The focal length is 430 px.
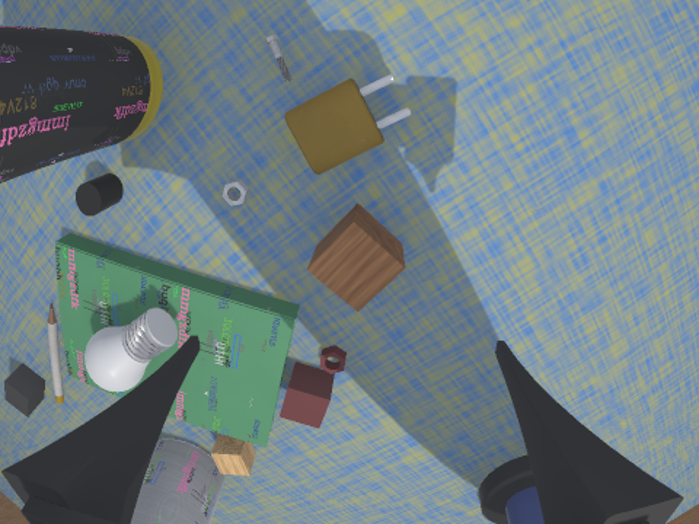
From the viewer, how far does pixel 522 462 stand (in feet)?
0.995

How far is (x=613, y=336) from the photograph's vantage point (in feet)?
0.848

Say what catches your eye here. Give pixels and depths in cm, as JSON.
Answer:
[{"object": "bulb", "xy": [128, 350], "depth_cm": 22.8}, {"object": "bolt", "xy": [278, 56], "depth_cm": 20.2}, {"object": "nut", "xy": [241, 188], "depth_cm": 23.0}, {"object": "plug", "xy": [338, 124], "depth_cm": 20.0}, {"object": "cube", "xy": [357, 258], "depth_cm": 21.1}, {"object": "bottle", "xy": [22, 102], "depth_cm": 11.3}]

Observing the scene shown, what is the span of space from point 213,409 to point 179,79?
0.723ft

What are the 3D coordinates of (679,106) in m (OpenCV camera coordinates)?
(0.201, -0.097, 0.193)

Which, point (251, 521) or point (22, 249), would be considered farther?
point (251, 521)

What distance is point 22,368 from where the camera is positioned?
12.24 inches

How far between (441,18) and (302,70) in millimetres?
79

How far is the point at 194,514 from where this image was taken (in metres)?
0.273

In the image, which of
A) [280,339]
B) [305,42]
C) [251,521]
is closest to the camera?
[305,42]

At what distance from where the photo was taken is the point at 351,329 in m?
0.269

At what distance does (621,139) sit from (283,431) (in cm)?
31.2

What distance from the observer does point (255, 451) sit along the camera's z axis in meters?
0.324

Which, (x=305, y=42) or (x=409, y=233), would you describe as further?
(x=409, y=233)

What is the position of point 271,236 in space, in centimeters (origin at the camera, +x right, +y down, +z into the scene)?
(-4.6, -1.5, 24.8)

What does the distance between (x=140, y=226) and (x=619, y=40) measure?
1.024 ft

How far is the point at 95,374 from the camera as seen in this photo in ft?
0.745

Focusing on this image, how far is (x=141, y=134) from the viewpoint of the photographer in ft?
0.748
